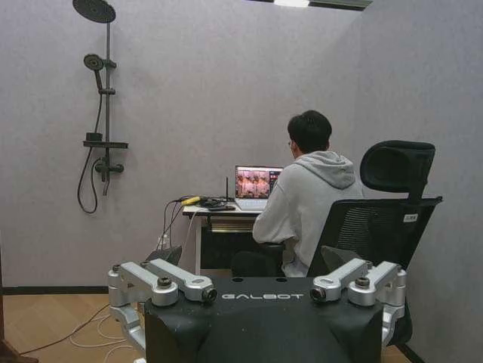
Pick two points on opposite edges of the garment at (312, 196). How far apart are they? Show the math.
Actual size ≈ 43.7 cm
Opposite edges: (280, 242), (342, 155)
Size in the image = √((342 − 280)² + (242 − 155)²) = 107 px
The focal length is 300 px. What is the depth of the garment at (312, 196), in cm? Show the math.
Distance from the camera = focal length × actual size ÷ size in the image = 300 × 43.7 ÷ 107 = 122.5 cm
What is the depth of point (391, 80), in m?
1.793
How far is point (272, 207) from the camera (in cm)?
119.3
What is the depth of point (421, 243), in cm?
151.7
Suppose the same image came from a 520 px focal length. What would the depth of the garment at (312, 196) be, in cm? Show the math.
Distance from the camera = focal length × actual size ÷ size in the image = 520 × 43.7 ÷ 107 = 212.4 cm
